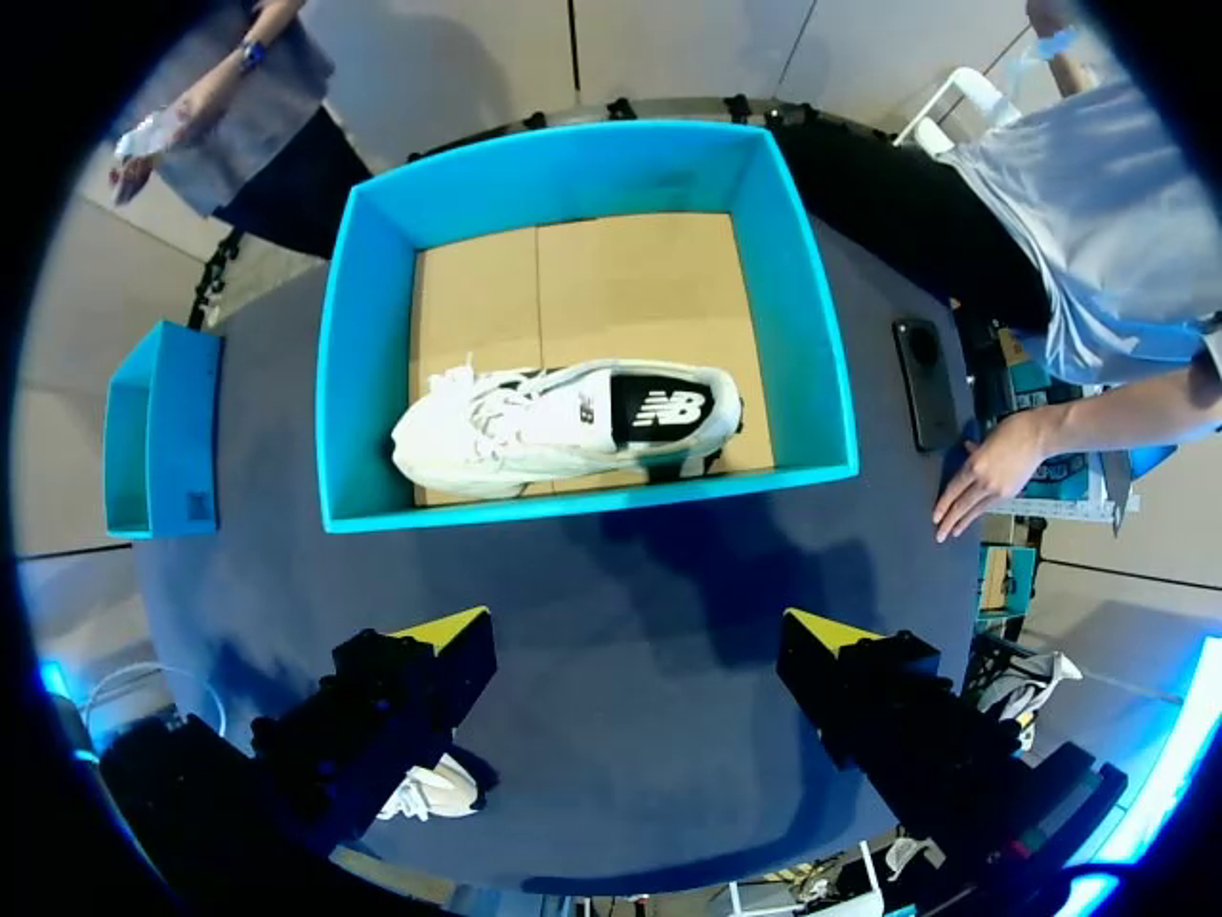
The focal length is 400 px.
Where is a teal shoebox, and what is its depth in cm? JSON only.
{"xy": [621, 167], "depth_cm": 28.9}
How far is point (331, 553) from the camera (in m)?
0.354
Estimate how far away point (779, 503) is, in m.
0.376
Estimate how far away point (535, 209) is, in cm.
33.5
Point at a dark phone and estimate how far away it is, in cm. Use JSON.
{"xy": [927, 377], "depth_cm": 38.0}
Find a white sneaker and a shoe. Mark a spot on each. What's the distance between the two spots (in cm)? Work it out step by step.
White sneaker: pixel (485, 434), depth ≈ 27.5 cm
Shoe: pixel (455, 791), depth ≈ 29.9 cm
Gap in the image plane ≈ 38.7 cm
Depth gap = 29.9 − 27.5 = 2.4 cm
Straight-line distance = √(gap in the image plane² + depth gap²) = √(38.7² + 2.4²) = 38.8 cm
